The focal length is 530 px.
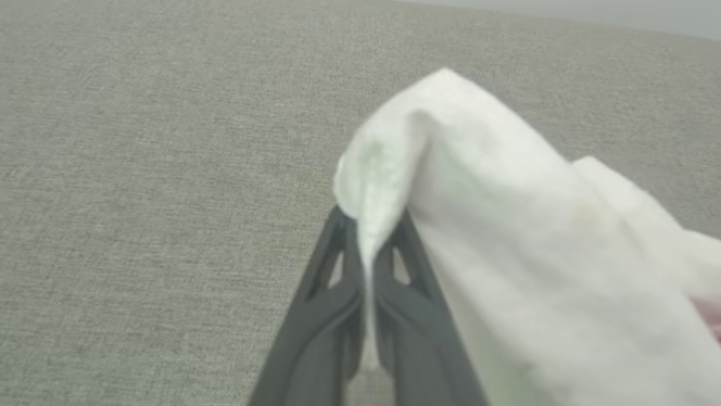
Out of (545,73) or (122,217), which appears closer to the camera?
(122,217)

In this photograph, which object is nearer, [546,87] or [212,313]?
[212,313]

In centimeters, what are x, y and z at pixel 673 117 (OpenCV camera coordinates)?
(19.4, -5.3, 31.6)

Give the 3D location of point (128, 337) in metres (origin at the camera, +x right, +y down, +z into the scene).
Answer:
(-0.084, 0.049, 0.201)

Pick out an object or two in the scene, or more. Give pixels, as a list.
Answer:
- white sleeve (529,279)

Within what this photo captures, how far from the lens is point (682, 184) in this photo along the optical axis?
27.3 cm

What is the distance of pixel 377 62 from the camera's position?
0.345m

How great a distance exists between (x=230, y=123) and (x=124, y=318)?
12.0 centimetres

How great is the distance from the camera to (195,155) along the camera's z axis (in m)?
0.268

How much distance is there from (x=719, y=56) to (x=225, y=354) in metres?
0.424

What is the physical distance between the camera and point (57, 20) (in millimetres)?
367

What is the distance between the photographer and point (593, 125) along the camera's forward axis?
304 millimetres

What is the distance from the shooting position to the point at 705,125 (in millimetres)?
313

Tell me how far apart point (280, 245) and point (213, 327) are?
0.044 meters

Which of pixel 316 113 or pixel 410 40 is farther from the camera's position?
pixel 410 40

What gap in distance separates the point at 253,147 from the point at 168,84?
3.08 inches

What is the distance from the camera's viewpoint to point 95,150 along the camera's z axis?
26.9 cm

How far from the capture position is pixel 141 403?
0.610 feet
